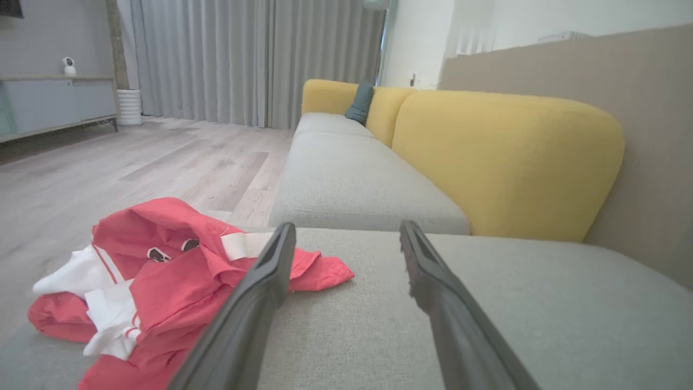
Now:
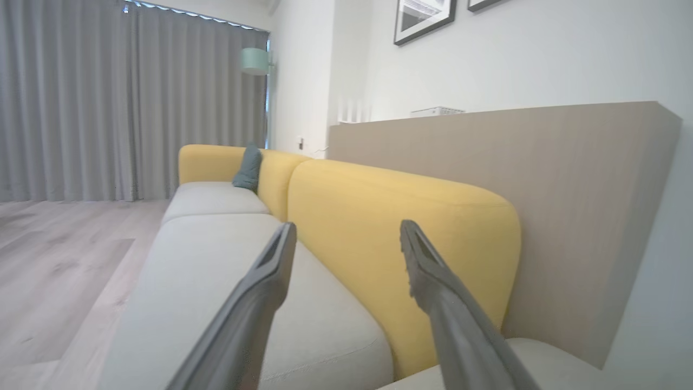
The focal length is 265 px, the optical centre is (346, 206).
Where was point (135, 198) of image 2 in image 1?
[266, 125]
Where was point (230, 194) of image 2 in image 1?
[344, 123]
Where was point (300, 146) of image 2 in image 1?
[411, 82]
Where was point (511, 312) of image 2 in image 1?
[595, 231]
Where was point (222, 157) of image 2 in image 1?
[338, 91]
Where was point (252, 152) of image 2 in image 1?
[364, 87]
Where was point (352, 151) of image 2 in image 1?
[465, 83]
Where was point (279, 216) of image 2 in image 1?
[384, 142]
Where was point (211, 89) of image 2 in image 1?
[333, 26]
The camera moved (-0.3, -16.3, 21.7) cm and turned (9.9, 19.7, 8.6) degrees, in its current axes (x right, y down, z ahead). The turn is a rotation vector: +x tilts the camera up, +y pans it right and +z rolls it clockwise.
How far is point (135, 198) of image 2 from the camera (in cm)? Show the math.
In image 1: (266, 125)
Lens distortion: small
Without the rotation = (266, 125) rotated by (-9.9, -19.7, -8.6) degrees = (145, 185)
Disparity in y = 185 - 198 = -13 px
Pixels from centre = 185 - 206 = -21 px
Depth = (focal length × move down - pixels from centre × move ahead) / disparity = (265 × (-16.3) - (-21) × 21.7) / (-13) = (-4319.5 - (-455.7)) / (-13) = -3863.8 / (-13) = 297.2 cm
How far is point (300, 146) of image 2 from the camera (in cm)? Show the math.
In image 1: (411, 82)
Lens distortion: small
Without the rotation = (411, 82) rotated by (-9.9, -19.7, -8.6) degrees = (303, 134)
Disparity in y = 134 - 146 = -12 px
Pixels from centre = 134 - 206 = -72 px
Depth = (focal length × move down - pixels from centre × move ahead) / disparity = (265 × (-16.3) - (-72) × 21.7) / (-12) = (-4319.5 - (-1562.4)) / (-12) = -2757.1 / (-12) = 229.8 cm
